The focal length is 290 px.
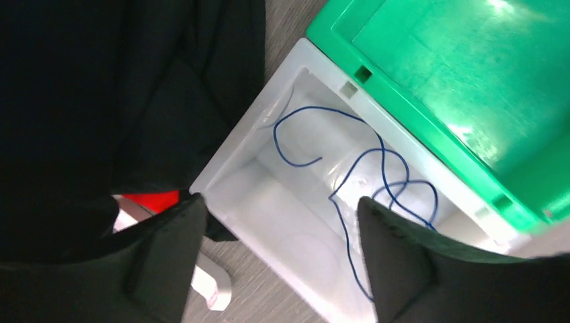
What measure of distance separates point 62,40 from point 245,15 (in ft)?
0.35

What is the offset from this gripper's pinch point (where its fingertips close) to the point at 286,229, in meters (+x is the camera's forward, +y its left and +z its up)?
(0.062, -0.003, -0.031)

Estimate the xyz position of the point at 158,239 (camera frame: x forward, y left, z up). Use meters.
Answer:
(0.087, 0.038, -0.023)

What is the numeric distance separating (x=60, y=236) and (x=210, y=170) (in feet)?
0.27

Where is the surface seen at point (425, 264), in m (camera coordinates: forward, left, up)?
(0.070, -0.034, -0.024)

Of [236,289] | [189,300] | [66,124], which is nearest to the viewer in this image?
[66,124]

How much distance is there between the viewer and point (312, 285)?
189mm

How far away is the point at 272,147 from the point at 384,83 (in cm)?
12.7

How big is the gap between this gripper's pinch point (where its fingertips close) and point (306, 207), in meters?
0.11

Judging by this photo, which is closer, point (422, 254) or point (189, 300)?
point (422, 254)

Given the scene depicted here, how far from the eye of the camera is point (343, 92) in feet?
0.47

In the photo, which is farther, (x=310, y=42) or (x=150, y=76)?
(x=150, y=76)

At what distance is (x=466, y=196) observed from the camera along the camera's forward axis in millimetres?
140

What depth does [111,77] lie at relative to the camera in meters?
0.20

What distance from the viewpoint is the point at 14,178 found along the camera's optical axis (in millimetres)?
118

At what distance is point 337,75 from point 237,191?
0.355ft

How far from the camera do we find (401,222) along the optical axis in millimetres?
100

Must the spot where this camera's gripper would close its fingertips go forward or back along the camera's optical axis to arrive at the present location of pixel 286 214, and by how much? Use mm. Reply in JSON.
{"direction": "forward", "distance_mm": 75}

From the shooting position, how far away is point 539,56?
0.571ft

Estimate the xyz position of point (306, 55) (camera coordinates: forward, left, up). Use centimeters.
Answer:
(14.3, -1.1, 5.3)

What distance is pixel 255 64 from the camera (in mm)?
215

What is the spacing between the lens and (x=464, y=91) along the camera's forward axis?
0.627 feet

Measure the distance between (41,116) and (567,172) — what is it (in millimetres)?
276

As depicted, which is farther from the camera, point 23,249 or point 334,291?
point 334,291

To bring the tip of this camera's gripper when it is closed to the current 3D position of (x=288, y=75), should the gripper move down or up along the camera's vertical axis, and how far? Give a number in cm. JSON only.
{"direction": "up", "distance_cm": 6.3}

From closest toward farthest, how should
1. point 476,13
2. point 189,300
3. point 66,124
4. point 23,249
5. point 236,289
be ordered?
point 23,249
point 66,124
point 476,13
point 236,289
point 189,300

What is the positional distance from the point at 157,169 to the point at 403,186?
0.663 feet
